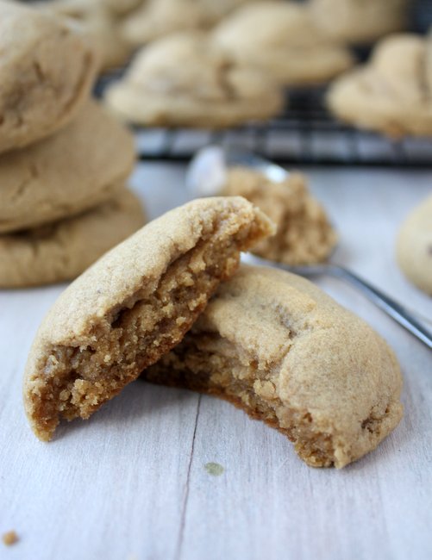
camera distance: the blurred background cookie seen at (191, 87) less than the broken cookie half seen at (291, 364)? Nope.
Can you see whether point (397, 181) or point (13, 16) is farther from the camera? Point (397, 181).
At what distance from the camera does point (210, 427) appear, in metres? 0.247m.
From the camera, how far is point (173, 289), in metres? 0.247m.
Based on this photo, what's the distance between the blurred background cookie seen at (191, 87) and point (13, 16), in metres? 0.123m.
